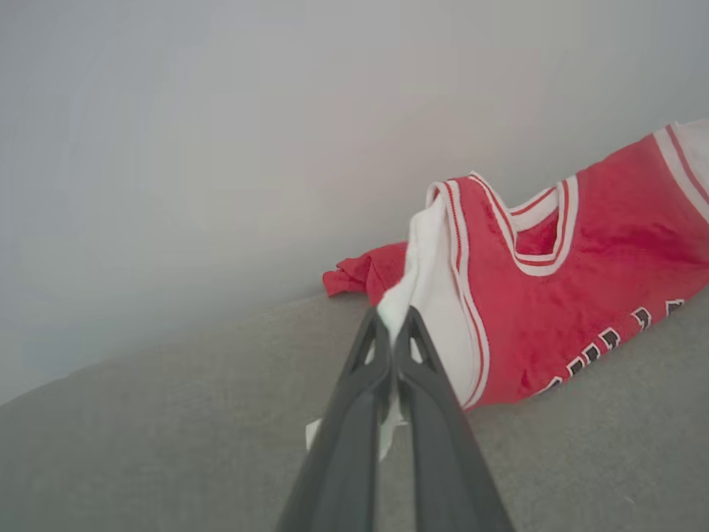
Prompt: Find the depth of the spot at pixel (172, 376).
[a] 0.29 m
[b] 0.20 m
Response: a

Prompt: Depth reading at the spot at pixel (248, 513)?
[a] 0.36 m
[b] 0.58 m
[c] 0.22 m
Response: c

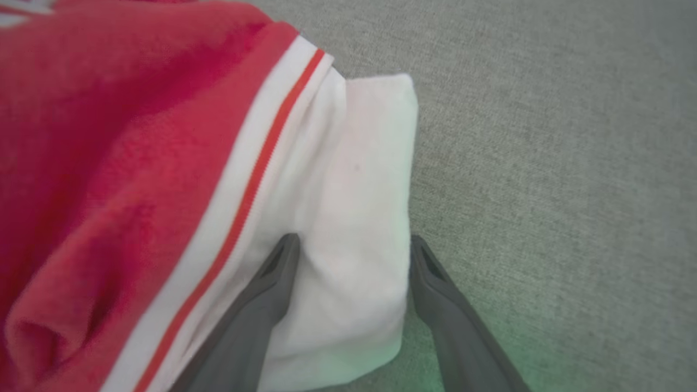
Prompt: Find the depth of the spot at pixel (615, 333).
[a] 0.08 m
[b] 0.17 m
Response: a

Prompt: Depth reading at the spot at pixel (642, 21)?
[a] 0.14 m
[b] 0.04 m
[c] 0.08 m
Response: a

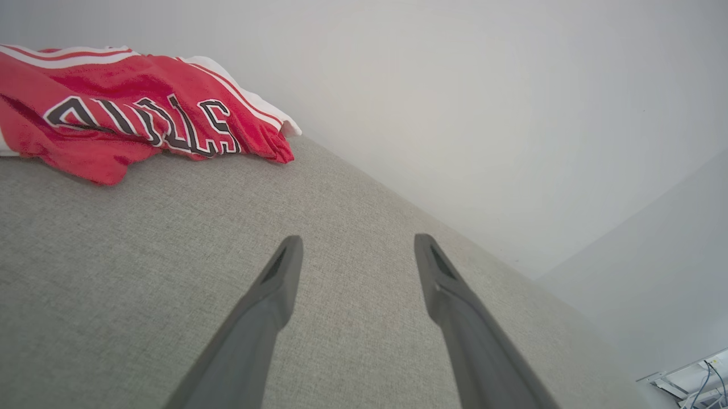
Prompt: Find the depth of the spot at pixel (652, 75).
[a] 0.48 m
[b] 1.04 m
Response: a

Prompt: Depth reading at the spot at pixel (349, 366)?
[a] 0.19 m
[b] 0.83 m
[c] 0.40 m
Response: a

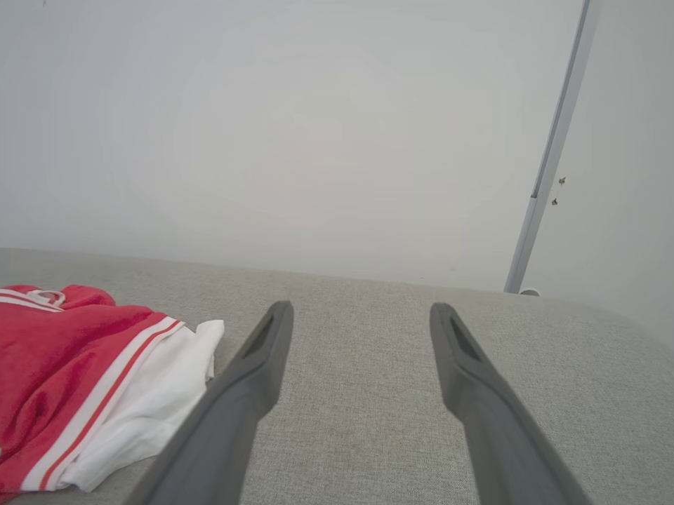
Prompt: Find the depth of the spot at pixel (126, 215).
[a] 0.17 m
[b] 0.33 m
[c] 0.63 m
Response: c

Prompt: Depth reading at the spot at pixel (186, 231)?
[a] 2.93 m
[b] 6.30 m
[c] 0.63 m
[d] 1.36 m
Response: c

